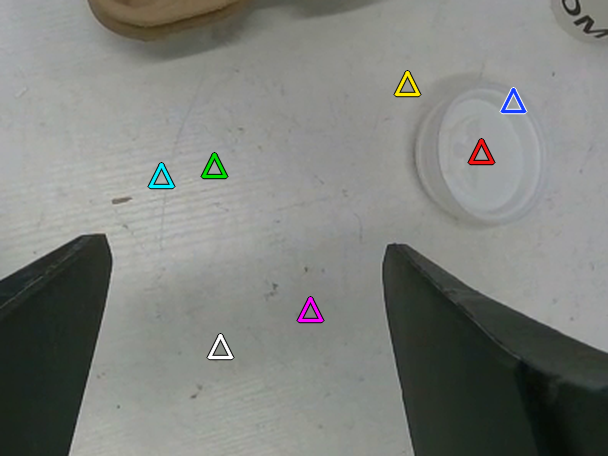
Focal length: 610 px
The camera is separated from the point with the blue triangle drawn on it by 42.1 cm.
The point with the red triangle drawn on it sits 41.0 cm from the camera.
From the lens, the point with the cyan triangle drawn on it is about 38.5 cm away.
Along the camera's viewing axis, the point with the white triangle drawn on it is 38.9 cm out.
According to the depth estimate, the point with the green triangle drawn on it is 39.2 cm from the camera.
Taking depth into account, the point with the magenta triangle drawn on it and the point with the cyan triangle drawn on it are 13.0 cm apart.
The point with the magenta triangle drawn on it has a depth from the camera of 40.1 cm.
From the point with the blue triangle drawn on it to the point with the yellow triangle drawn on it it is 7.4 cm.
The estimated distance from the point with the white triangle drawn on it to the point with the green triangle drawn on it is 11.7 cm.
